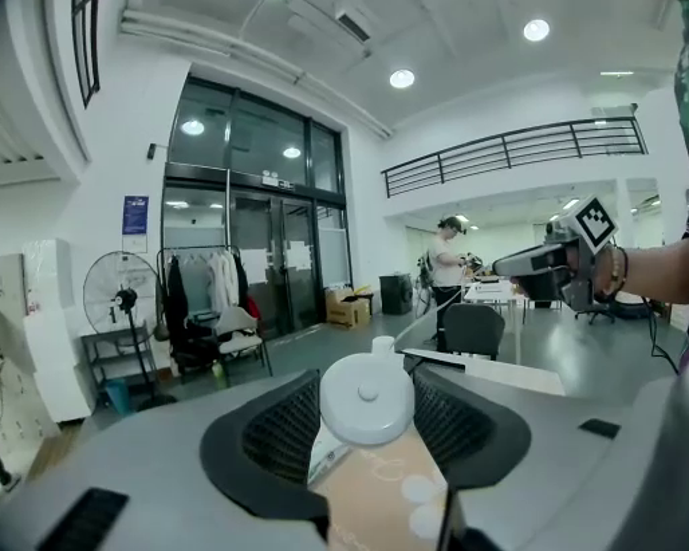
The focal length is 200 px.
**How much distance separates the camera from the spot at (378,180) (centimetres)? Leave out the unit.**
528.3

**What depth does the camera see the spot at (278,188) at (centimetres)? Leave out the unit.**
346.0

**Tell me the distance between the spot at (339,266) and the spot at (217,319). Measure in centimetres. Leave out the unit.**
275.9

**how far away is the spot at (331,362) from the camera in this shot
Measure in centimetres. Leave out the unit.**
244.7

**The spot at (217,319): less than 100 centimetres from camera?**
no

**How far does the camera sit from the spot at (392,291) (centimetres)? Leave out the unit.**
445.5

